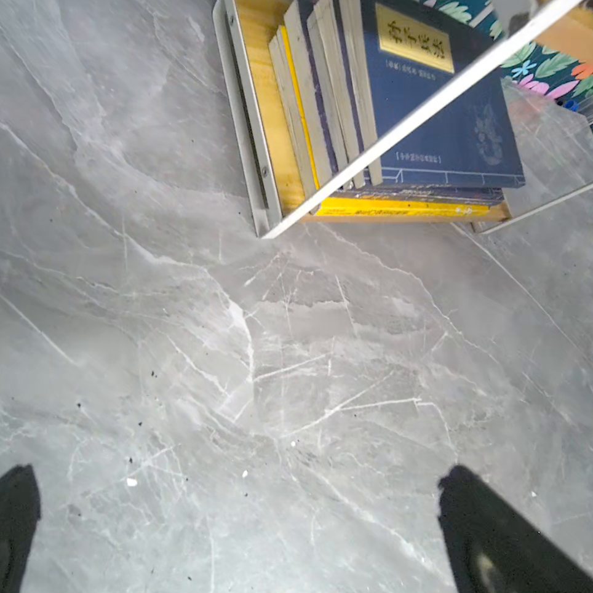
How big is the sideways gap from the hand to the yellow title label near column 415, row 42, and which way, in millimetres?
Right 132 mm.
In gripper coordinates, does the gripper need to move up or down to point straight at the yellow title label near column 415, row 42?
Up.
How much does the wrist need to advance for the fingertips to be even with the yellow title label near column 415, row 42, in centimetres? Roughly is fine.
Approximately 27 cm.
